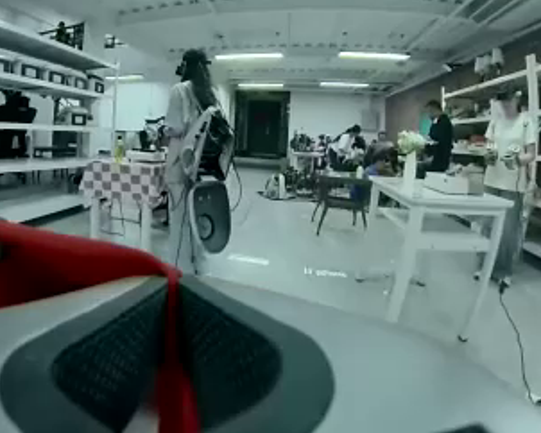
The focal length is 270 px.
point (4, 199) depth value: 1.94 m
line length point (95, 192) to point (258, 4): 3.10 m
point (296, 204) or point (258, 4) in front: point (258, 4)
